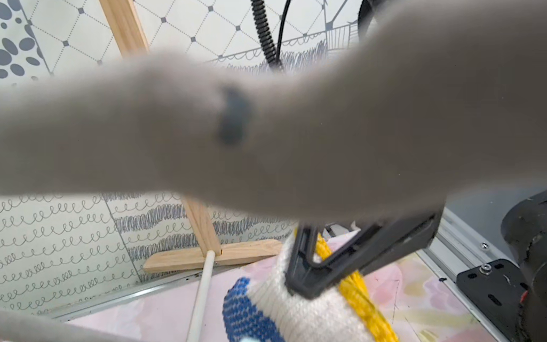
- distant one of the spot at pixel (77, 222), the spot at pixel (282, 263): the spot at pixel (77, 222)
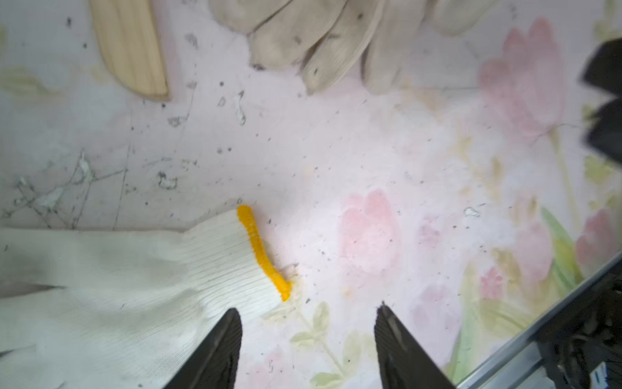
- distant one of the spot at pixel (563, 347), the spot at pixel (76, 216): the spot at pixel (563, 347)
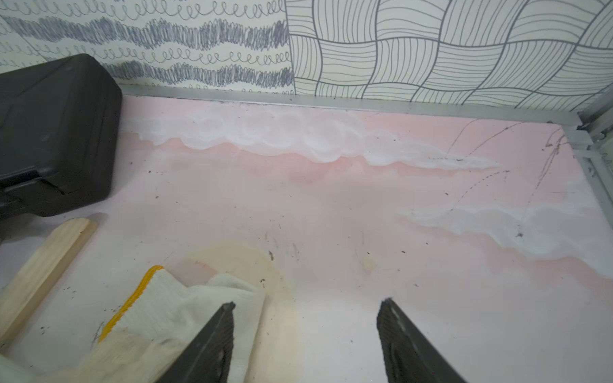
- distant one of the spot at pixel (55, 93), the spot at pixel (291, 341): the spot at pixel (55, 93)
